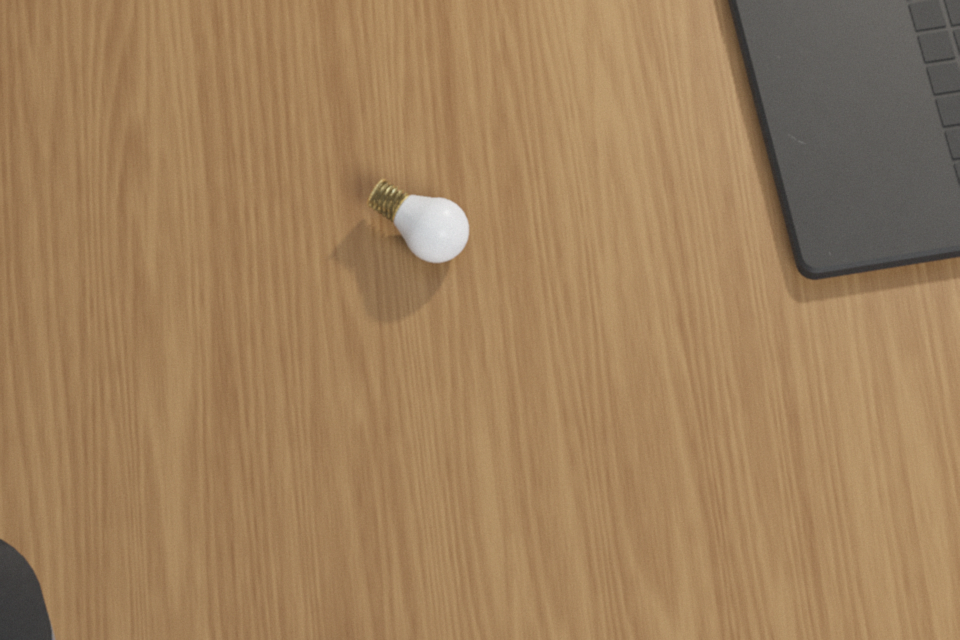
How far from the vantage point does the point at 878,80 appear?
1.625 meters

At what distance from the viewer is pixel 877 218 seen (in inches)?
62.63

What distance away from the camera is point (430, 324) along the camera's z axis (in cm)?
157.2

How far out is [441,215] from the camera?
156.2cm

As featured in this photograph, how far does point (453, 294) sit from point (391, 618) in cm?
17.3

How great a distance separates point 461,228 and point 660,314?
108 millimetres

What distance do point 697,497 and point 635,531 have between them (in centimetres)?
3.5

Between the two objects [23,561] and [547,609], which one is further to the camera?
[547,609]

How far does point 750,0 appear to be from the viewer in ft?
5.389

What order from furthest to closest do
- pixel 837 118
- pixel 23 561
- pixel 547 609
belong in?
pixel 837 118 > pixel 547 609 > pixel 23 561

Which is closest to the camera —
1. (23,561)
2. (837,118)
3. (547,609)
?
(23,561)

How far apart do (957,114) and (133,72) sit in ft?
1.384

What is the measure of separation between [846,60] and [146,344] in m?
0.387

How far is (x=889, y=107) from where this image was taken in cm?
161.8

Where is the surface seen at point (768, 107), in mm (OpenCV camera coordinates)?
(147, -108, 1616)

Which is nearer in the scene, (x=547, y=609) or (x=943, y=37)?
(x=547, y=609)

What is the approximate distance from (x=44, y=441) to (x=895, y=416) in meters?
0.416

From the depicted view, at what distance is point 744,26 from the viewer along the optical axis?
1.636 meters

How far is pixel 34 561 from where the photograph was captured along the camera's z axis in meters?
1.513

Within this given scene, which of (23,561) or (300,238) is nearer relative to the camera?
(23,561)

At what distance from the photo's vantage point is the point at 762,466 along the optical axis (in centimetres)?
154.5

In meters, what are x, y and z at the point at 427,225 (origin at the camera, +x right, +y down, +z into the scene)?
(-0.026, -0.047, 1.561)

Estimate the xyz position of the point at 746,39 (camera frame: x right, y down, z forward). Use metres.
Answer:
(0.137, -0.144, 1.633)
